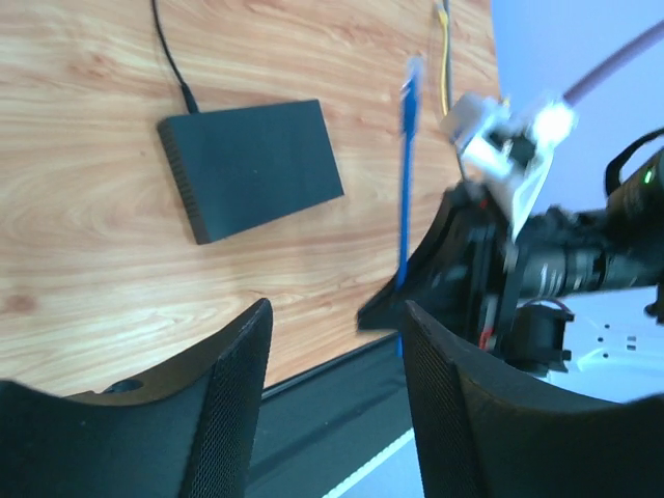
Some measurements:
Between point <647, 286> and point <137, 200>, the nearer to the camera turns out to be point <647, 286>.
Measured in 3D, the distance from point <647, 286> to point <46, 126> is 0.400 meters.
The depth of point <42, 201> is 0.260 meters.
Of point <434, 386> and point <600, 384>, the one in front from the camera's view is point <434, 386>.
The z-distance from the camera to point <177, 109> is 0.326 meters.
